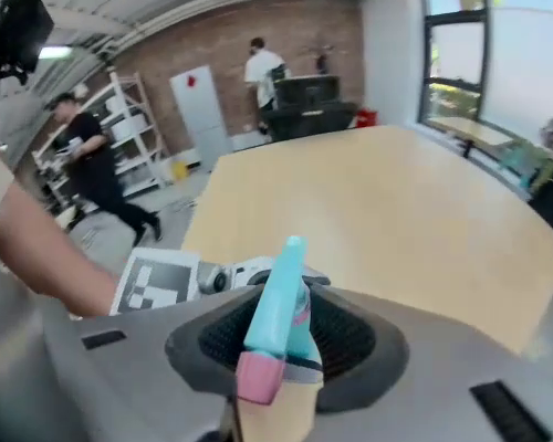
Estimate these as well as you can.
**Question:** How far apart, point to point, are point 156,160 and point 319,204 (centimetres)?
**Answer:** 307.6 centimetres

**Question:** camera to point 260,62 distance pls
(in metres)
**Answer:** 1.437 metres

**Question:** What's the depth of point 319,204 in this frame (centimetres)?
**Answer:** 41.4 centimetres

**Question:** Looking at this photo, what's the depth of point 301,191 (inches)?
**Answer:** 18.3 inches

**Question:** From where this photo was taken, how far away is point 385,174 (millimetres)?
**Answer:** 447 millimetres

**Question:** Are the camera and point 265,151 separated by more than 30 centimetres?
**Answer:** yes

